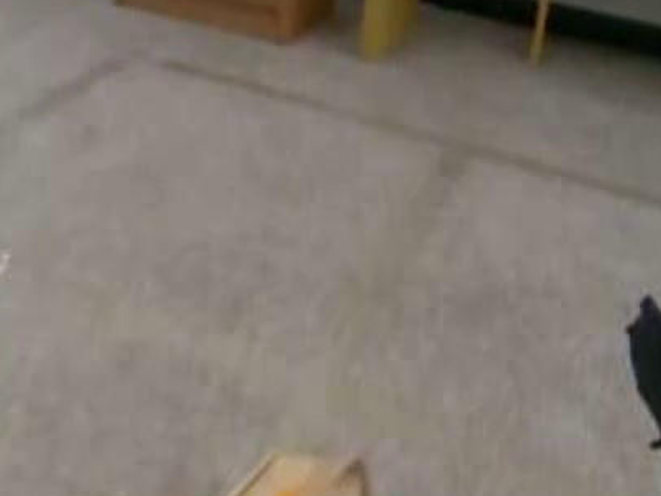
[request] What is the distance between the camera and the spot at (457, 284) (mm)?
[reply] About 961mm.
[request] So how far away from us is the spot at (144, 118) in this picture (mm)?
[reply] About 1234mm.
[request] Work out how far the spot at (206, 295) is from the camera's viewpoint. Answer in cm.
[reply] About 87.2cm.
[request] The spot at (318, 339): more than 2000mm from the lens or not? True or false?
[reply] False.
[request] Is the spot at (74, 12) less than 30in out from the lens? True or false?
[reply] False.
